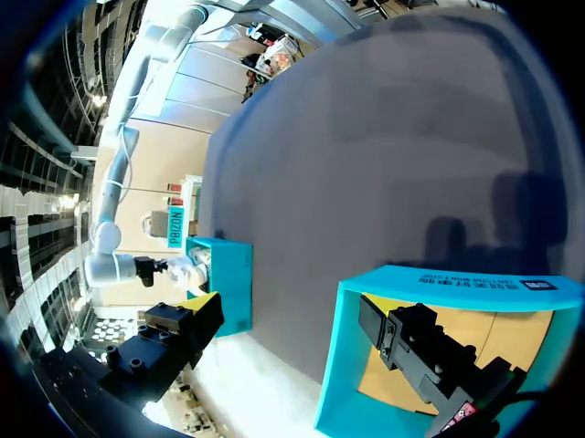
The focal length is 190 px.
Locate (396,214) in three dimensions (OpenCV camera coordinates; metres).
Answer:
(0.175, -0.015, 0.287)

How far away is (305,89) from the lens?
46.3 cm

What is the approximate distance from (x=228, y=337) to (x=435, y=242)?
2.771ft

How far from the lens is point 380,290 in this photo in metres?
0.17

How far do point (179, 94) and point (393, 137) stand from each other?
2612 mm

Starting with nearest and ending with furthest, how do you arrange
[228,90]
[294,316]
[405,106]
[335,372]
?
[335,372]
[405,106]
[294,316]
[228,90]

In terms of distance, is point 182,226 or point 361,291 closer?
point 361,291

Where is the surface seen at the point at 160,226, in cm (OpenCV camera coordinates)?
(-130.7, 3.1, 162.2)

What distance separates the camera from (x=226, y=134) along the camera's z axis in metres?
0.87

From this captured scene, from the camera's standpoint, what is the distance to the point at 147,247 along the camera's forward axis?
1.98m

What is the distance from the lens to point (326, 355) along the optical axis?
14.12 inches

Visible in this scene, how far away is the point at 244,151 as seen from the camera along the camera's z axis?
0.69m

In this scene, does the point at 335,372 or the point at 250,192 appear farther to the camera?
the point at 250,192

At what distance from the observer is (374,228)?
31.6 centimetres

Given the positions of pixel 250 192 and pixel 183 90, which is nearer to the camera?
pixel 250 192

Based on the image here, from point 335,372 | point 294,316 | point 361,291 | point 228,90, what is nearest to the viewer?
point 361,291

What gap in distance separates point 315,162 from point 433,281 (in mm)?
345

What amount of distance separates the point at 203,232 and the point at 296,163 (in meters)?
0.75

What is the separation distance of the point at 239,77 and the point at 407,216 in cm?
309.1

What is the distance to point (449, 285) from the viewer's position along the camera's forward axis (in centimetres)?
14.9

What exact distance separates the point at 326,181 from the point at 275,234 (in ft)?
0.67

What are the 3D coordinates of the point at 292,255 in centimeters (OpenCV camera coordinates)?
(0.5, 7.8, 46.2)

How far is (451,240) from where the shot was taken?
21.4 centimetres
